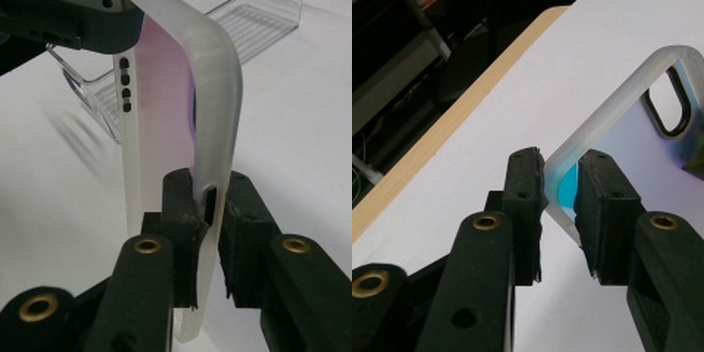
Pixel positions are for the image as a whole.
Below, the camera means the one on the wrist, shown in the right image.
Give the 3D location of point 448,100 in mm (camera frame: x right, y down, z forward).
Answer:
(-251, -238, 1011)

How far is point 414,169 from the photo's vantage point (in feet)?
1.567

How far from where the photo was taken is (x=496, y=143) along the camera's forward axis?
404 mm

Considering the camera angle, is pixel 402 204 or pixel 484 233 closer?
pixel 484 233

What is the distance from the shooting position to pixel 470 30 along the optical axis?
86.88 inches

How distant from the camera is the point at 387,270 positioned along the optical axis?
6.2 cm

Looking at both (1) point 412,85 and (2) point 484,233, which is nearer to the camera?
(2) point 484,233

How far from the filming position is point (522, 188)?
0.085m

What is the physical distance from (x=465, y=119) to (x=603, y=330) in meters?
0.342

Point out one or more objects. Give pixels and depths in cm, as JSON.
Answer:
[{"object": "phone case", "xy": [697, 198], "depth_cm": 13.5}]

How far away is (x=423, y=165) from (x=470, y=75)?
0.610 meters

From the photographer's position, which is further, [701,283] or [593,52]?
[593,52]

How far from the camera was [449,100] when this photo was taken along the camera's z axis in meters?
1.010

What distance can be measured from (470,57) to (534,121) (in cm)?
78.6

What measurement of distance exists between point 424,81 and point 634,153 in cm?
220.8

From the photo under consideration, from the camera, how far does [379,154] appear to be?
1.785 metres

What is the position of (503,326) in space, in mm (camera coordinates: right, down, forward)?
(-4, 23, 48)

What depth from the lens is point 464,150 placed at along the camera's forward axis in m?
0.424
